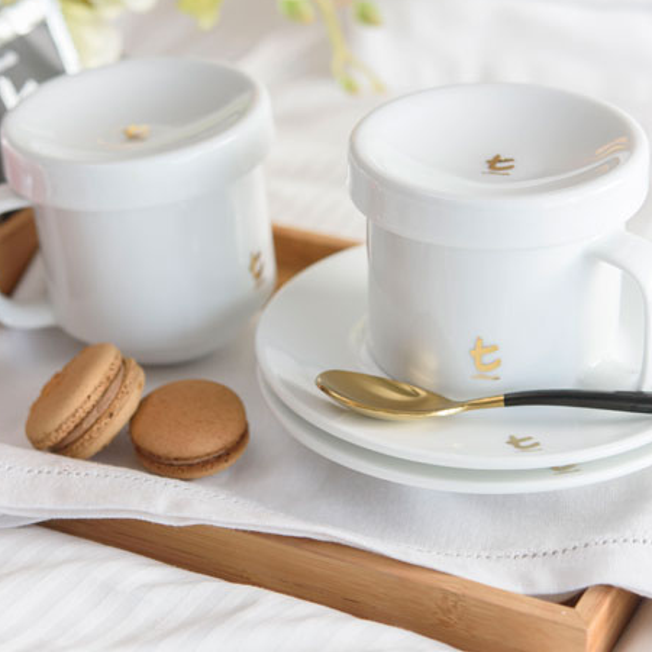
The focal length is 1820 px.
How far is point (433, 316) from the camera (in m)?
0.559
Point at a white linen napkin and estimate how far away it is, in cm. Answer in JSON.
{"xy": [478, 538], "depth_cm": 55.4}
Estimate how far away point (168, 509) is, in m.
0.563
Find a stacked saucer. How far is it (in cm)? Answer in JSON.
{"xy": [464, 438], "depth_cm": 54.9}
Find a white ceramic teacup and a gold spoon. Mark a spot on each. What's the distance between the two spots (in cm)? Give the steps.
White ceramic teacup: at (509, 241), depth ≈ 53.0 cm
Gold spoon: at (435, 403), depth ≈ 56.0 cm
Offset in the image plane ≈ 5.2 cm
Depth offset = 56.0 - 53.0 = 3.0 cm
Total distance = sqrt(offset in the image plane^2 + depth offset^2) = sqrt(5.2^2 + 3.0^2) = 6.0 cm
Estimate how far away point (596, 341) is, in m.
0.564
